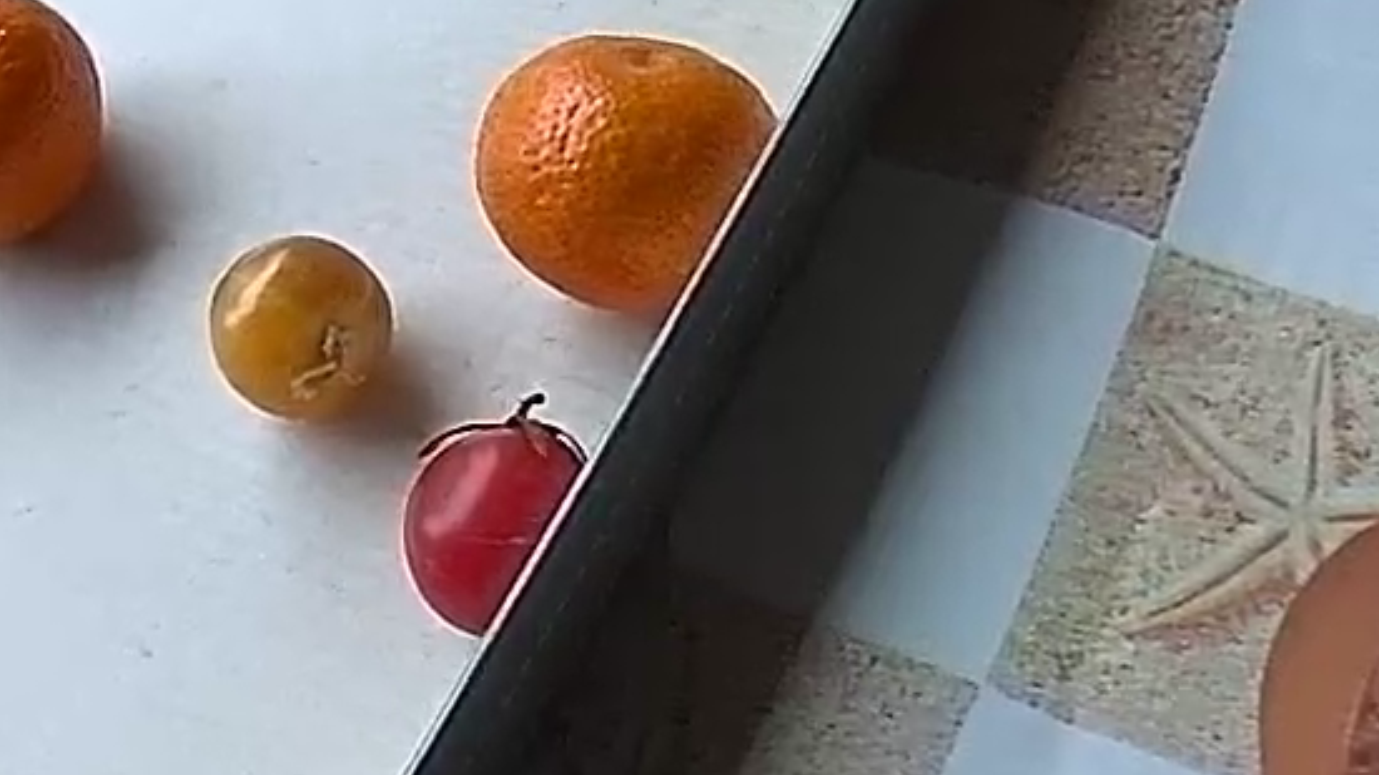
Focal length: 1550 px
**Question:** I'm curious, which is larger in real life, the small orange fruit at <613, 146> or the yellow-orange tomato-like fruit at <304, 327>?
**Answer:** small orange fruit

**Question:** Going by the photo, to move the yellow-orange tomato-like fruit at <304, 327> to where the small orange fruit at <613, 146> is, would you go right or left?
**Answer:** right

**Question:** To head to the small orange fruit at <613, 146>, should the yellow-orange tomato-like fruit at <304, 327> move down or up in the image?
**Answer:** up

